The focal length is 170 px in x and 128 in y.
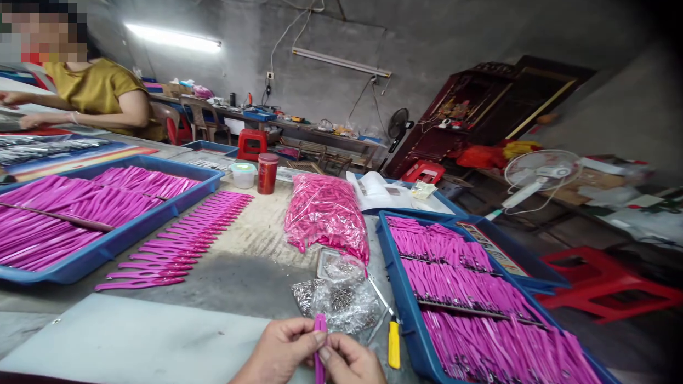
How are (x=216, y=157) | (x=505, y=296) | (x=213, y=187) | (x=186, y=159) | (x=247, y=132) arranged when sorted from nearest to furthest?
(x=505, y=296) < (x=213, y=187) < (x=186, y=159) < (x=216, y=157) < (x=247, y=132)

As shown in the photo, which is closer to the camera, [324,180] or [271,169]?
[271,169]

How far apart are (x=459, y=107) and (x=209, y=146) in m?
2.821

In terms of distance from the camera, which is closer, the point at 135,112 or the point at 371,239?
the point at 371,239

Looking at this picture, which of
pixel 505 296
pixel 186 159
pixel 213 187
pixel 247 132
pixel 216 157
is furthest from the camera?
pixel 247 132

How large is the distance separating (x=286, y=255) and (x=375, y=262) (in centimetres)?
23.2

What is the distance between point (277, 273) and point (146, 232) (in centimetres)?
32.1

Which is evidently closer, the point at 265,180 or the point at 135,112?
the point at 265,180

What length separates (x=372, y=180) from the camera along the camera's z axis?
2.551 feet

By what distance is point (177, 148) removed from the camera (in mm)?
730

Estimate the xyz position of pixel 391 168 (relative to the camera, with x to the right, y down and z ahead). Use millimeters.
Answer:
(794, -518, 2978)

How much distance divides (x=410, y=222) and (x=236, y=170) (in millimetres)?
609

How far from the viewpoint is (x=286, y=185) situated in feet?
2.265

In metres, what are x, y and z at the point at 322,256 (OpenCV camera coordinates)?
(-0.049, 0.211, 0.415)

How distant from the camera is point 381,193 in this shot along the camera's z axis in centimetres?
68.7

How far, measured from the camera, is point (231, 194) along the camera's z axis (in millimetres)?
522

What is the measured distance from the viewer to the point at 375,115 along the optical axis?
8.044 feet

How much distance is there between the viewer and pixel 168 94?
6.155 feet

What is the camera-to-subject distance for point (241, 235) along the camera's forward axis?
1.323 feet

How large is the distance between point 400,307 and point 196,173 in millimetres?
735

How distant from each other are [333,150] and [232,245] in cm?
296.3

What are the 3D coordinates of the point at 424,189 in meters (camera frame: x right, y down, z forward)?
(0.386, -0.014, 0.889)

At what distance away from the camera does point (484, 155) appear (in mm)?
2198
